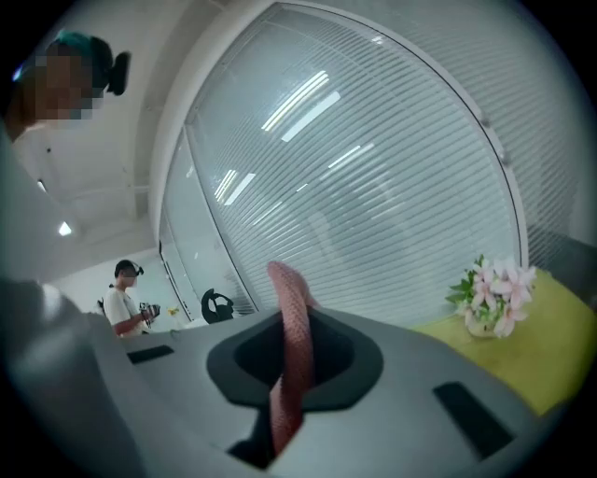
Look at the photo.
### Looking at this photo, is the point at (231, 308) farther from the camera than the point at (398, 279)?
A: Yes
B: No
A

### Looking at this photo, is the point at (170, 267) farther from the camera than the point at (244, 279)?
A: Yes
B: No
A

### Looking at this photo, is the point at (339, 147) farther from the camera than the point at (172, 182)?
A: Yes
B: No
B

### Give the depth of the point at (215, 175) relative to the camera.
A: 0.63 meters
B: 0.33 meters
A

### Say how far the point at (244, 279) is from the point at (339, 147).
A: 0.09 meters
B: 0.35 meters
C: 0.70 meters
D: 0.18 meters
C

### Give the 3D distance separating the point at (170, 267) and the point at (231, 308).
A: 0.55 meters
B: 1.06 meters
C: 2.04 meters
C

